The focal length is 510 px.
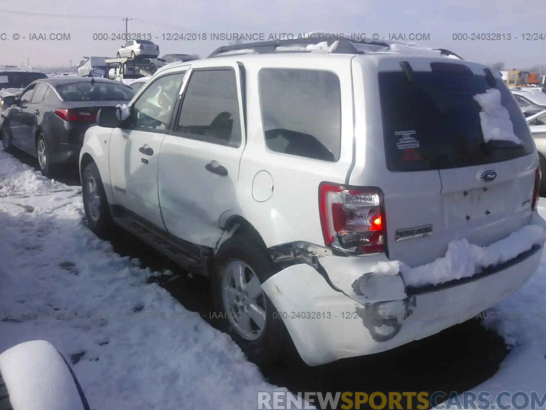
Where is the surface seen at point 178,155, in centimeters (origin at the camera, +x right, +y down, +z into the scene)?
(-72, -37, 387)

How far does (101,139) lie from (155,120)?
3.87 ft

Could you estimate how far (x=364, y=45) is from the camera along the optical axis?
3304 millimetres

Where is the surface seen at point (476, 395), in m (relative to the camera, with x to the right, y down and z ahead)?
(1.20, 1.12, 3.04)

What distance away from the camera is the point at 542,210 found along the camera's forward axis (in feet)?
22.5

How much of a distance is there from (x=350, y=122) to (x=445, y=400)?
1.71m

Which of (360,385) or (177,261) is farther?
(177,261)

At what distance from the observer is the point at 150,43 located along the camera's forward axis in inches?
1061

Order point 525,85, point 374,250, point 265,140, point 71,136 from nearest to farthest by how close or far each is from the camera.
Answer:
point 374,250 < point 265,140 < point 71,136 < point 525,85

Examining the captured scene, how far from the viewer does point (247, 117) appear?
329cm

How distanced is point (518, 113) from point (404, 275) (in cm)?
157

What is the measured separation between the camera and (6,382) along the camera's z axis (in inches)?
71.8

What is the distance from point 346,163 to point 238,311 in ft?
4.61

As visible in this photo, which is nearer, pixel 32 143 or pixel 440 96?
pixel 440 96

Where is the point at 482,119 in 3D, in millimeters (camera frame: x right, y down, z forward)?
(1228, -499, 3022)

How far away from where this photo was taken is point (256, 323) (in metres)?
3.28

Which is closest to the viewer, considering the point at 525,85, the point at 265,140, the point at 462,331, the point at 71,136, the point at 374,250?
the point at 374,250

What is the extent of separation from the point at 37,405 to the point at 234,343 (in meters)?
1.89

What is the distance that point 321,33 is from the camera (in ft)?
11.8

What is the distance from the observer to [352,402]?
3028 mm

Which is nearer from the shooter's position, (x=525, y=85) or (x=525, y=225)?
(x=525, y=225)

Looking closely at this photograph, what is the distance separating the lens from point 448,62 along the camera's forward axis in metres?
3.02

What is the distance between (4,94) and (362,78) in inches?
457
